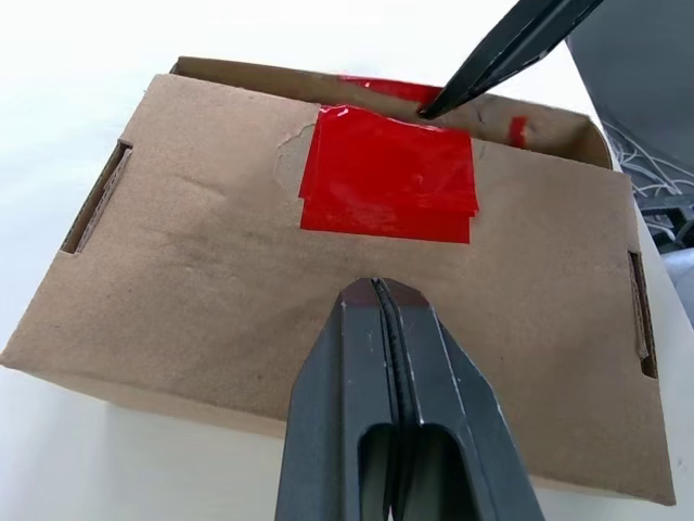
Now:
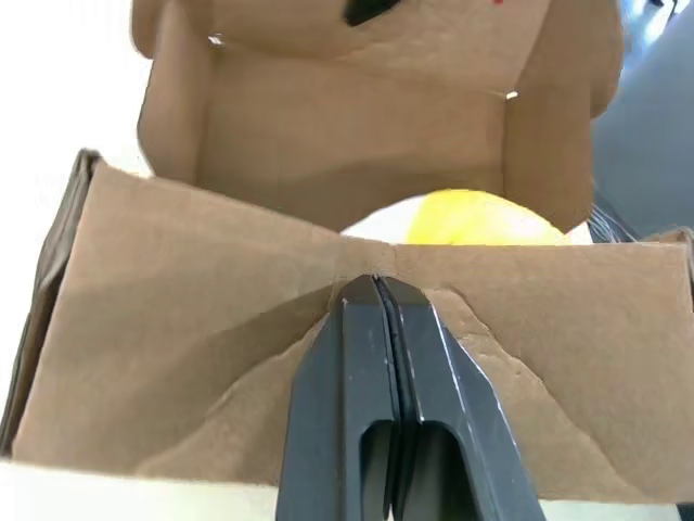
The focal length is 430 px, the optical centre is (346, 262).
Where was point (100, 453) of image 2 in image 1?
out of view
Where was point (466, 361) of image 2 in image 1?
on the gripper
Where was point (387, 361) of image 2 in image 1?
on the gripper
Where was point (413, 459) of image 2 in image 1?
on the gripper
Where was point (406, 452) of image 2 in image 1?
on the gripper
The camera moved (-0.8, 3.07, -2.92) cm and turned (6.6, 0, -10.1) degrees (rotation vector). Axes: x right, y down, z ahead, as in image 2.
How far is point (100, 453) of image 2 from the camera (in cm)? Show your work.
In image 1: out of view, so can't triangulate
Depth: about 8.4 cm
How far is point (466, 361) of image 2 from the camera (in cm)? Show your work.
In image 1: it moves with the camera, so can't triangulate
Depth: about 6.8 cm
